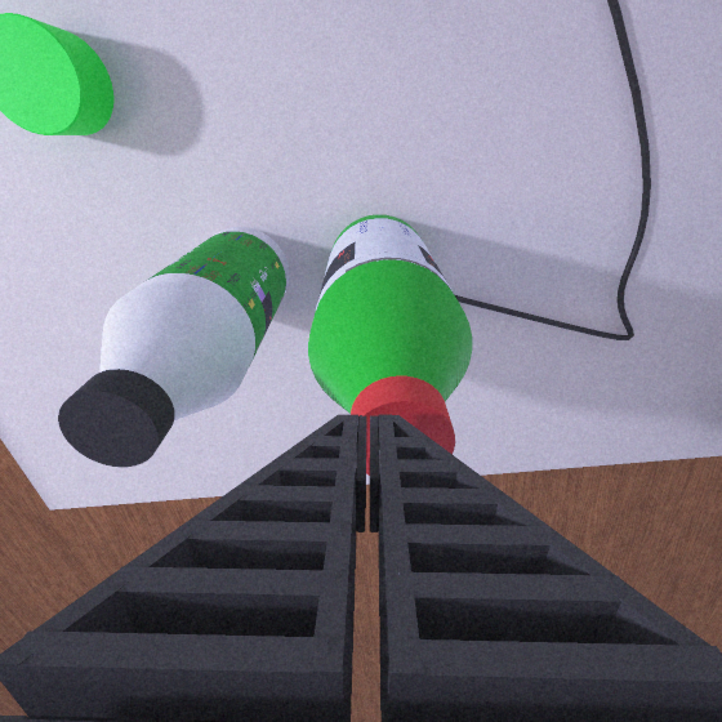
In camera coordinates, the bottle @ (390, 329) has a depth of 13.4 cm.
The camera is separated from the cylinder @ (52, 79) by 19.9 cm.
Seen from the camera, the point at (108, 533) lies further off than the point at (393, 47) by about 115.1 cm.
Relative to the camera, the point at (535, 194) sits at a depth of 25.3 cm.
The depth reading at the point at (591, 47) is 21.8 cm.
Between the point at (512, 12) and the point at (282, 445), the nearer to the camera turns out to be the point at (512, 12).
